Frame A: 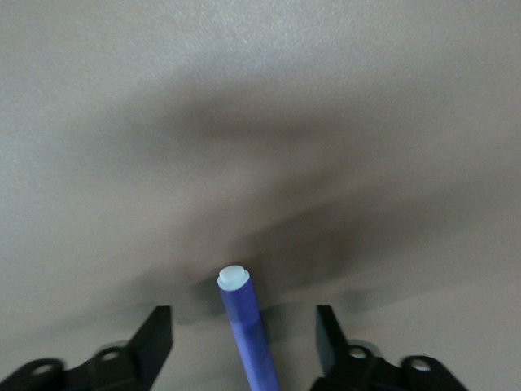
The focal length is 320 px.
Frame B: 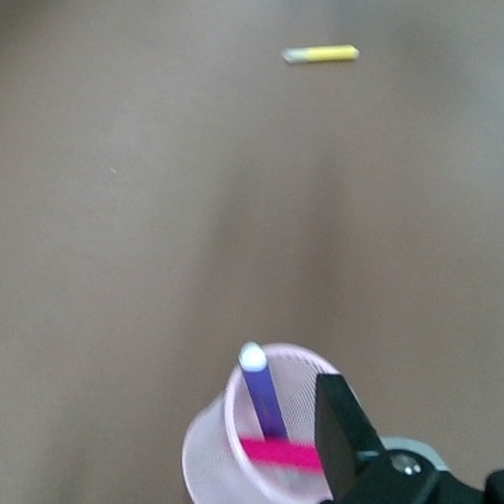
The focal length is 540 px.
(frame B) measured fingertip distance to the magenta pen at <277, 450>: 202 mm
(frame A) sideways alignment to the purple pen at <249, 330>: 4 mm right
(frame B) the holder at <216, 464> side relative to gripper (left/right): right
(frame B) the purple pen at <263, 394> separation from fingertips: 182 mm
